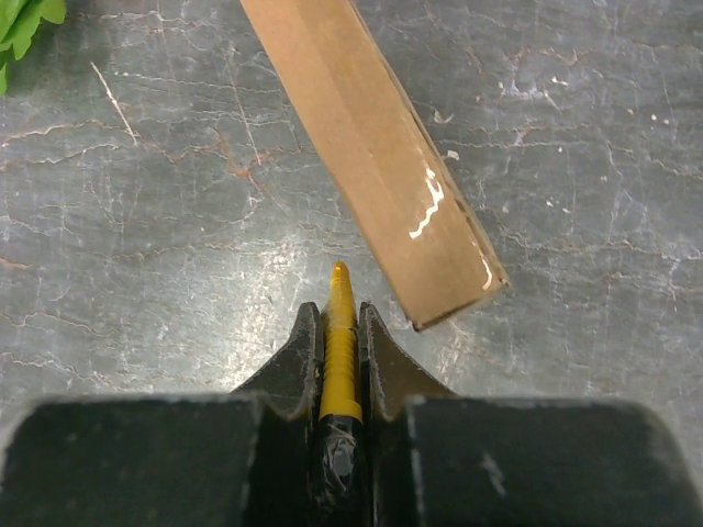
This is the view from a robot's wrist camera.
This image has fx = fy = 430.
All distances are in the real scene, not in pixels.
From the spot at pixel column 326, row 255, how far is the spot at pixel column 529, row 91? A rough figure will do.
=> About 16 cm
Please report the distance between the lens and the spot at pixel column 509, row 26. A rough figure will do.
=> About 26 cm
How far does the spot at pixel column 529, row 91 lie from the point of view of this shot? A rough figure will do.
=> About 26 cm
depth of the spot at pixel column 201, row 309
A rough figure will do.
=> About 28 cm
